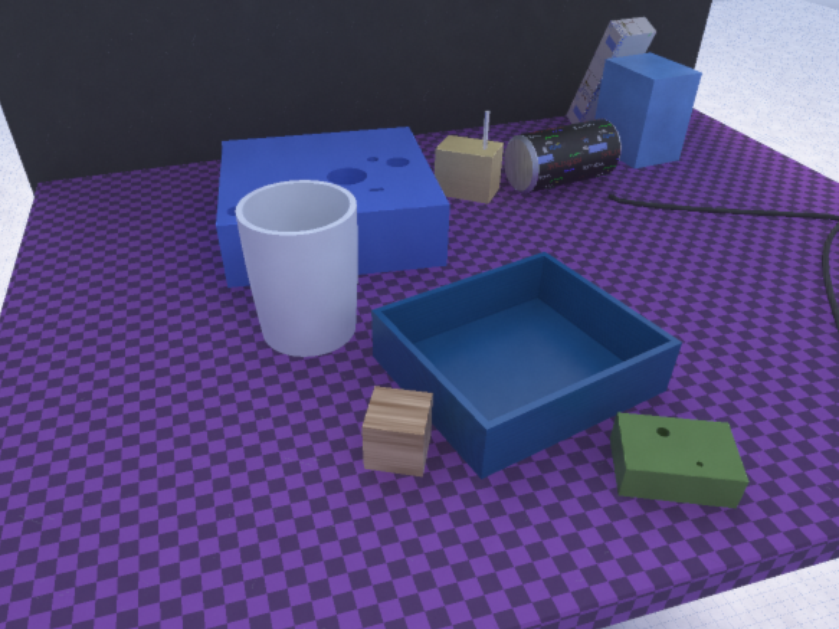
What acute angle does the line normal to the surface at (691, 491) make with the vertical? 90°
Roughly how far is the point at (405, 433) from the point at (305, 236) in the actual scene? 0.159 m
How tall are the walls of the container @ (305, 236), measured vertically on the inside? 0.112 m
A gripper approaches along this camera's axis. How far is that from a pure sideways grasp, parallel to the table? 36°
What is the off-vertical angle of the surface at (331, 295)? 3°
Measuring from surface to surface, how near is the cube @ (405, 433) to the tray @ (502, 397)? 0.007 m
